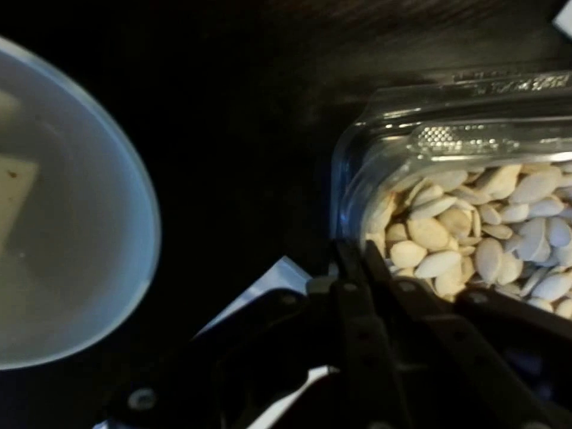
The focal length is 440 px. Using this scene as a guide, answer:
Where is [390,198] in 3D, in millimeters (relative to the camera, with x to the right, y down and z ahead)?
(42, -6, 175)

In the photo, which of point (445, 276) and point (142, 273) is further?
point (445, 276)

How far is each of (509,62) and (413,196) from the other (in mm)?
76

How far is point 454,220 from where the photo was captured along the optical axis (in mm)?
188

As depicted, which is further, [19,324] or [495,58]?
[495,58]

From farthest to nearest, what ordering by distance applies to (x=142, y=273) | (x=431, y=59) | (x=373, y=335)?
(x=431, y=59) → (x=142, y=273) → (x=373, y=335)

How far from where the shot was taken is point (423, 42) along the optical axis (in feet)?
0.61

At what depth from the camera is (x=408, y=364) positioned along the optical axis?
10.2 centimetres

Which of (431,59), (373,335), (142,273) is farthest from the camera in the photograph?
(431,59)

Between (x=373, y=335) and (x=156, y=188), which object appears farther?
(x=156, y=188)

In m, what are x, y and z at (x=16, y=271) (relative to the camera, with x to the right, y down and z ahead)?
(-0.112, 0.024, 0.180)

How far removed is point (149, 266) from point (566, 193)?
0.18m

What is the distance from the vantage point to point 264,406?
0.11 metres

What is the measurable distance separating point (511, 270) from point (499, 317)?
97 millimetres

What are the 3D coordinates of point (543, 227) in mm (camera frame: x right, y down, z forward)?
(112, 6, 194)

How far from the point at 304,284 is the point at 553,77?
0.15 m

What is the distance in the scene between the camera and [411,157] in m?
0.17

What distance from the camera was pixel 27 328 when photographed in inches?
6.65

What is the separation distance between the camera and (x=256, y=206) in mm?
210

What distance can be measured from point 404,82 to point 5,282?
188mm

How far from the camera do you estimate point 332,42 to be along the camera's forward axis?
0.590 feet

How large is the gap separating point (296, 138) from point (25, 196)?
0.385ft

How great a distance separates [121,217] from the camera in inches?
6.36
